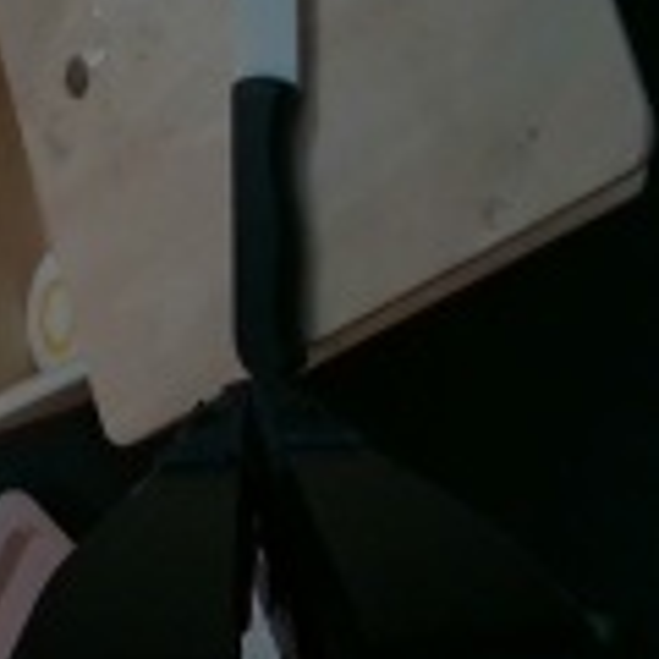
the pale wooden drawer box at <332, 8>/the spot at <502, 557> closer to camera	the spot at <502, 557>
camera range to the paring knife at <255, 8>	20.7 centimeters
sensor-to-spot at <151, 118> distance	22.4 centimeters
